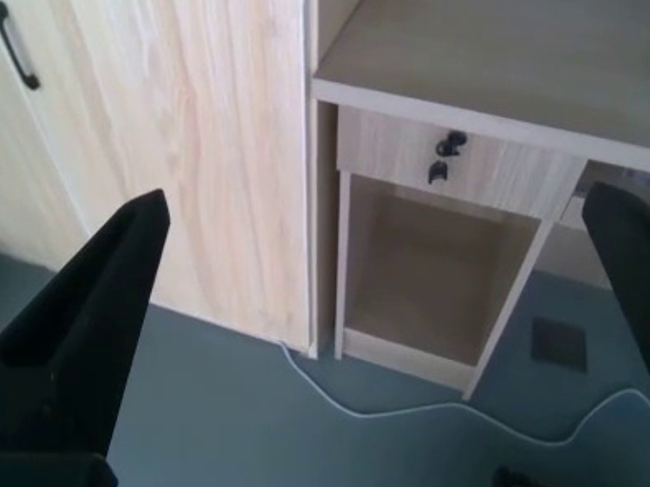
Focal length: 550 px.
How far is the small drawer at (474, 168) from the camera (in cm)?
60.8
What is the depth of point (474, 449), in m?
0.937
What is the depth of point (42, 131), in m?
0.774
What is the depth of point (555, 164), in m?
0.573
